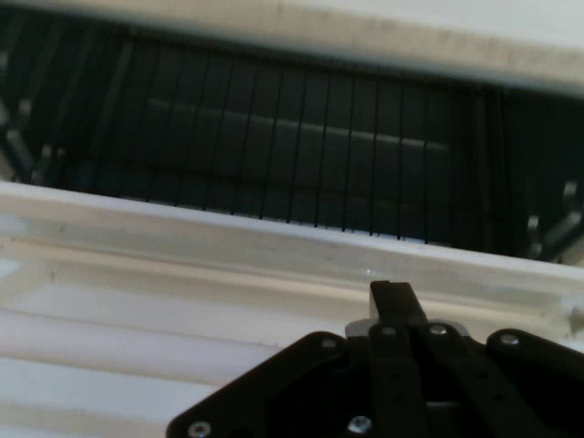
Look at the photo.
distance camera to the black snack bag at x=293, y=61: no black snack bag visible
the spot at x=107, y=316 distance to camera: 0.452 m
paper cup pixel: not visible
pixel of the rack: x=301, y=155
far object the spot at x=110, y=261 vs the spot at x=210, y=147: the spot at x=210, y=147
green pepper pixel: no green pepper in view
